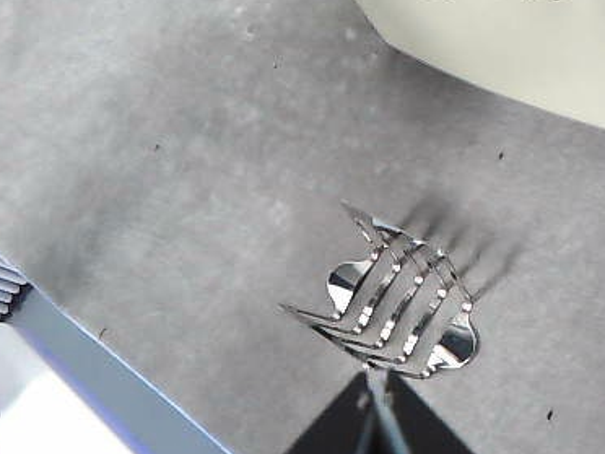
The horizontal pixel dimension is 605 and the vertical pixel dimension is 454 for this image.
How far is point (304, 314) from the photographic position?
493mm

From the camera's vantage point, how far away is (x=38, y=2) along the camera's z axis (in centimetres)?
80.4

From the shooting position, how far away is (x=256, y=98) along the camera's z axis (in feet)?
1.943

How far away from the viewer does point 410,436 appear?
10.0cm

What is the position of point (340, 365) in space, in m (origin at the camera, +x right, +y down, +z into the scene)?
(0.024, 0.089, 0.466)

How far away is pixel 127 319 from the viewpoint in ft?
1.887

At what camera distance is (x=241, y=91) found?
1.982 feet

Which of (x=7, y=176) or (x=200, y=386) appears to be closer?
(x=200, y=386)

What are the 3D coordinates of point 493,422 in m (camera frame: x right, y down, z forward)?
(0.107, 0.110, 0.402)

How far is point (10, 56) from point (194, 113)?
11.01 inches

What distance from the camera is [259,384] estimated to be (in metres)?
0.493

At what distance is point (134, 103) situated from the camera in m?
0.667

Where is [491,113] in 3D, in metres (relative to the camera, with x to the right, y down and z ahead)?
(0.125, -0.075, 0.476)

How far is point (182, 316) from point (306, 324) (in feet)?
0.350

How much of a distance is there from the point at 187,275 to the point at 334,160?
0.463 feet

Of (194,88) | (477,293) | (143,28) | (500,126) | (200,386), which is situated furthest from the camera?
(143,28)

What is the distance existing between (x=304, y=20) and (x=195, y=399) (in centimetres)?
30.7

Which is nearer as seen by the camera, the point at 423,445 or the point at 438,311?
the point at 423,445

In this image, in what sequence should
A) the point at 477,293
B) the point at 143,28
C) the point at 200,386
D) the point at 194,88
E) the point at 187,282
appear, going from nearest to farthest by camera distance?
the point at 477,293
the point at 200,386
the point at 187,282
the point at 194,88
the point at 143,28

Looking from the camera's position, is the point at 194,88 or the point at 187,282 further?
the point at 194,88

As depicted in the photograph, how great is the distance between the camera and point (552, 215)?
42.8cm

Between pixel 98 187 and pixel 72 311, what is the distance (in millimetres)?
109

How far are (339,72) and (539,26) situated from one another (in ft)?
0.761
